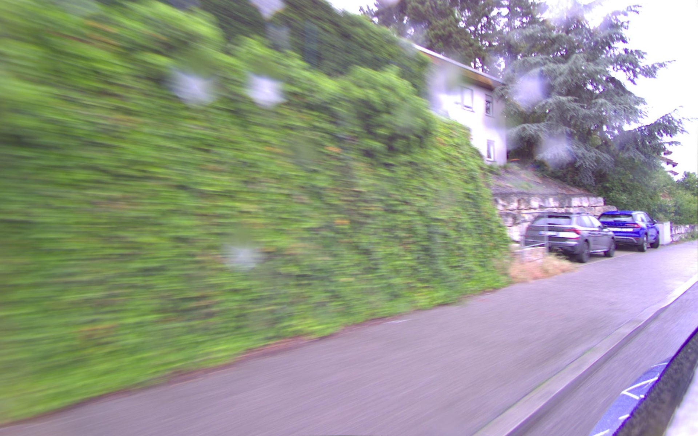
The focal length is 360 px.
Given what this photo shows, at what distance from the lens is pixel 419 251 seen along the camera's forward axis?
591 cm

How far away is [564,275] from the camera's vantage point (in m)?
8.45

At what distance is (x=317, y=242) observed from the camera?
4714mm

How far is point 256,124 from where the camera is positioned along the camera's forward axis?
4.70 m

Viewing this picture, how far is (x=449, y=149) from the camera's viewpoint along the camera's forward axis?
301 inches

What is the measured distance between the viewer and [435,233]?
6.19 m

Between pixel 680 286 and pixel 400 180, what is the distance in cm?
646

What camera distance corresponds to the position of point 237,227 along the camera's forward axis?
3.95m

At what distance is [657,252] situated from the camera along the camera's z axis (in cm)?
1398

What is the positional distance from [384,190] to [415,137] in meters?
1.23

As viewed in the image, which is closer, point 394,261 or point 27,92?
point 27,92

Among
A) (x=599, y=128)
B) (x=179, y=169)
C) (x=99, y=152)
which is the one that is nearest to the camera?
(x=99, y=152)

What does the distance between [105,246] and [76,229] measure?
257 millimetres

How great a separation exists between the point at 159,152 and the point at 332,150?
2392 millimetres

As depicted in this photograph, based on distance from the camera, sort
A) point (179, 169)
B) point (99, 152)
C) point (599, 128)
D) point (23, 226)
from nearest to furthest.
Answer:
1. point (23, 226)
2. point (99, 152)
3. point (179, 169)
4. point (599, 128)

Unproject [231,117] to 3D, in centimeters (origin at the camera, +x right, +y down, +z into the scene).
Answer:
(-138, -113, 439)

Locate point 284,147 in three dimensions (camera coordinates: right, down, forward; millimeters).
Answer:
(-804, -858, 4835)

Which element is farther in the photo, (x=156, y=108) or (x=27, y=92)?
(x=156, y=108)

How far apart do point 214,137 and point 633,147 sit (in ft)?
70.8

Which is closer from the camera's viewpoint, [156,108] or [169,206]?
[169,206]

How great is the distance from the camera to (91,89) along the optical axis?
3.45 meters

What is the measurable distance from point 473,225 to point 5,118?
23.4 ft

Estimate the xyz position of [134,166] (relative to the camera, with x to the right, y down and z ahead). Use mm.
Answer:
(-2016, -438, 3469)
